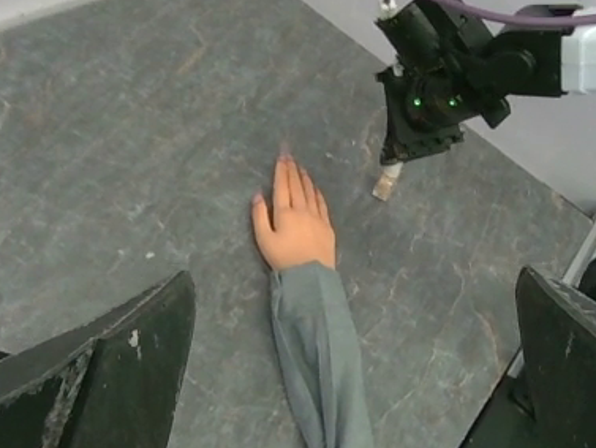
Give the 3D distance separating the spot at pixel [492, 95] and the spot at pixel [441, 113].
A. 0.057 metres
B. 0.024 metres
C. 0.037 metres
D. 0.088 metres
A
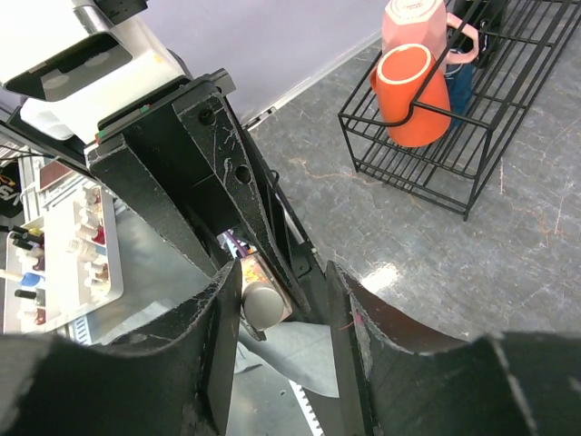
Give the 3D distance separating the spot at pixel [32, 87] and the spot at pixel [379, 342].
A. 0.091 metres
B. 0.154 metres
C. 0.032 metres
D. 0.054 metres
B
